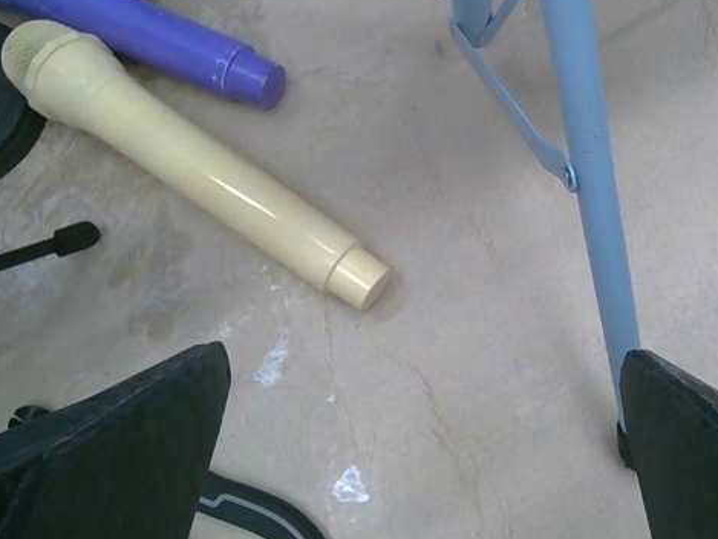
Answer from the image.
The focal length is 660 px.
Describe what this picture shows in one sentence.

A cream microphone and a purple one lie on a scuffed, light-coloured floor near a light blue metal leg, with dark gripper fingers at the lower edges and some black items on the left.

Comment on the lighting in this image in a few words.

Fairly even, with soft shadows

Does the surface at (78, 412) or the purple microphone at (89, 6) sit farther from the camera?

The purple microphone at (89, 6) sits farther back.

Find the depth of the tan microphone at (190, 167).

Somewhere near 33.6cm.

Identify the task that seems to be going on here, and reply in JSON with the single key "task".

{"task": "reaching toward microphones on the floor, possibly to pick one up"}

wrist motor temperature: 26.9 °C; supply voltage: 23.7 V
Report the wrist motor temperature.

26.9 °C

